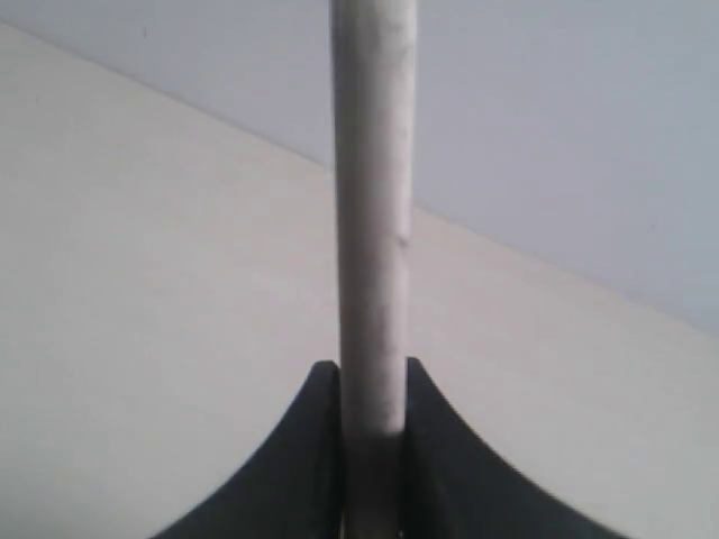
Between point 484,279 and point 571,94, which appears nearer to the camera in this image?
point 571,94

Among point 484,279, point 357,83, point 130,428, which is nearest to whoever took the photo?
point 357,83

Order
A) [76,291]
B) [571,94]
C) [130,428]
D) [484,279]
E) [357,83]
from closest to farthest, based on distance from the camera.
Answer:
[357,83]
[130,428]
[76,291]
[571,94]
[484,279]

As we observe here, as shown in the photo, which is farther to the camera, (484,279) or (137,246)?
(484,279)

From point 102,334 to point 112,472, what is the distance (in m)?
0.074

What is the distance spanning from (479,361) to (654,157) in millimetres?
223

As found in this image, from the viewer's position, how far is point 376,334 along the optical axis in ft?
0.266

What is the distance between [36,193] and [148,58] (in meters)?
0.167

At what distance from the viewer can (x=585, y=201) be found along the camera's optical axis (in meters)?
0.487

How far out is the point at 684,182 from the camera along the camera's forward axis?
18.22 inches

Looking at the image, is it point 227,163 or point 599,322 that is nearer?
point 227,163

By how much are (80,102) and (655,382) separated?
20.11 inches

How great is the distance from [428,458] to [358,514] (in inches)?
0.84

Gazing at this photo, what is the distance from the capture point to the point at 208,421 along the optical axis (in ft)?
0.922

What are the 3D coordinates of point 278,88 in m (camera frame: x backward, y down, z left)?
(-0.452, -0.130, 0.065)

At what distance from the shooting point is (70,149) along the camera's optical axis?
0.376m

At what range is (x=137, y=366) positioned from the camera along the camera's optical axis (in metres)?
0.286

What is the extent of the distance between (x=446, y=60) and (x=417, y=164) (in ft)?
0.310

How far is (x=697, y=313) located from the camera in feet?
1.828

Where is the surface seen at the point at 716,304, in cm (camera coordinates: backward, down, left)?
(-54.6, 5.6, -35.0)

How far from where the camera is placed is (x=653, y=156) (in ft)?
1.481

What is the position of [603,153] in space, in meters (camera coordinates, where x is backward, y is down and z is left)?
(-0.454, -0.077, -0.200)

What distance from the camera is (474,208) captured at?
0.506m
